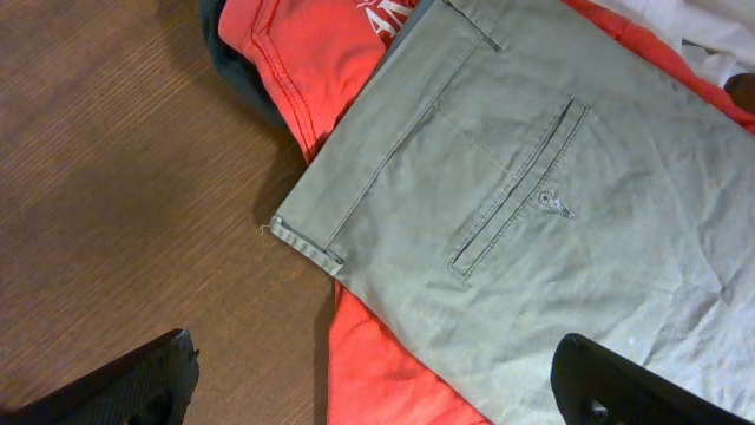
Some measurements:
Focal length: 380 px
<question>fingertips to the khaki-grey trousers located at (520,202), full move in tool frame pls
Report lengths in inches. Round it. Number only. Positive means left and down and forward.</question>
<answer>(-4, 1, 6)</answer>
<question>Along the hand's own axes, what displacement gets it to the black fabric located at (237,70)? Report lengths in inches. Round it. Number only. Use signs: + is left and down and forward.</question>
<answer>(3, -2, 6)</answer>
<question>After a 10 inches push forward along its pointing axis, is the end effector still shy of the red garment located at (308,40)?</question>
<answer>no</answer>
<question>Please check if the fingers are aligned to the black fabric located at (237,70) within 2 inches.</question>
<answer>no</answer>
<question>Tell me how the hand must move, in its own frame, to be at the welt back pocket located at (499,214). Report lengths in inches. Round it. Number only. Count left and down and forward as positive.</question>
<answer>(-3, 1, 6)</answer>
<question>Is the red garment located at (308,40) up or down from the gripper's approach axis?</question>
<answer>up</answer>
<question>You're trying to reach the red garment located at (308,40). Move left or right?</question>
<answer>left</answer>
